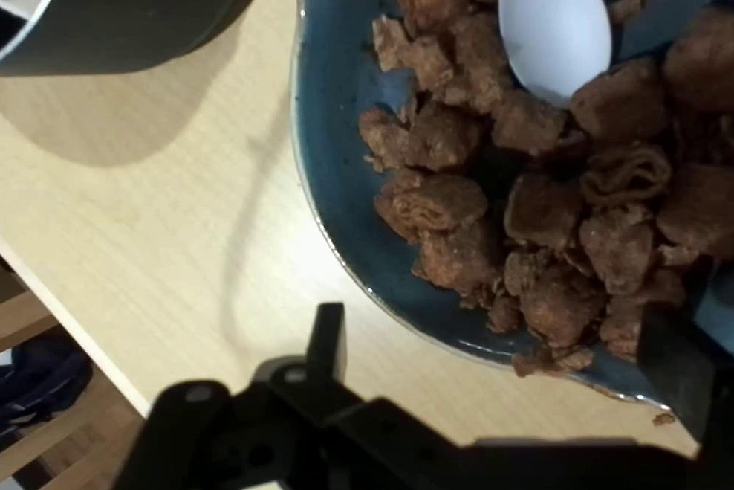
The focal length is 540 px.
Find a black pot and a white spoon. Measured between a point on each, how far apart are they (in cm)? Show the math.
Black pot: at (81, 36), depth ≈ 19.5 cm
White spoon: at (556, 30), depth ≈ 18.2 cm
Gap across the image ≈ 16.6 cm
Depth gap = 19.5 − 18.2 = 1.3 cm
Distance = √(gap across the image² + depth gap²) = √(16.6² + 1.3²) = 16.7 cm
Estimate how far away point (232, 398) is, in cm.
11.1
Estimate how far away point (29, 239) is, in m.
0.358
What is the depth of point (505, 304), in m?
0.214
